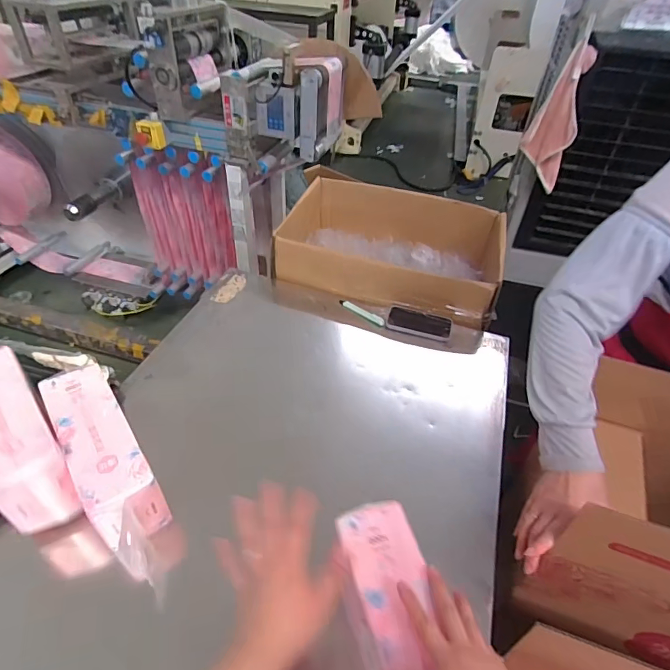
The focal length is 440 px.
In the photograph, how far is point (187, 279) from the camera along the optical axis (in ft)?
6.400

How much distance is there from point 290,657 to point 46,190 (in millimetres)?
2400

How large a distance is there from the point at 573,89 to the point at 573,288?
0.964 m

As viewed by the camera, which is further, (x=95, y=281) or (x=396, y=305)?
(x=95, y=281)

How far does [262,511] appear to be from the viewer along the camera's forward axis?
48.2 cm

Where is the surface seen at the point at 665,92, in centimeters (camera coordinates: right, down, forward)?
(98.3, -71.9, 129.5)

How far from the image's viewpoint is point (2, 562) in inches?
24.28

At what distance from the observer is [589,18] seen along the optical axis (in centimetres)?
119.6

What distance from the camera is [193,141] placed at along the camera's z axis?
57.16 inches

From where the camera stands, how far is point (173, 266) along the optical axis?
1.941 meters

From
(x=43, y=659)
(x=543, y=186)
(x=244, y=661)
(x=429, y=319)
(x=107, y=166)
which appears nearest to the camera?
(x=244, y=661)

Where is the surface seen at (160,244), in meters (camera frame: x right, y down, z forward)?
(-0.758, -0.393, 1.898)

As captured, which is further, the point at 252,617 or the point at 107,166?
the point at 107,166

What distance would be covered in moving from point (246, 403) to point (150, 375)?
0.806 ft

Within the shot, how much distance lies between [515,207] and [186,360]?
1.323 m

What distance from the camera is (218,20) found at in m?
1.455

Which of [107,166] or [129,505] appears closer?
[129,505]

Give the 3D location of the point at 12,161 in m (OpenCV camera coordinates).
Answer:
(-1.432, -0.770, 1.939)

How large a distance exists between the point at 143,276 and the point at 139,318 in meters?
0.299

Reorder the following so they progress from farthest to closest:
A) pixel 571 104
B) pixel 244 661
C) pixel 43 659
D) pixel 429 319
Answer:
pixel 571 104, pixel 429 319, pixel 43 659, pixel 244 661

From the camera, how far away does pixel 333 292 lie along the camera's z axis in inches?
44.19

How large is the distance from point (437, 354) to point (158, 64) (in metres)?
1.153

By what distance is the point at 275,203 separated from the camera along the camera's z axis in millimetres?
1863
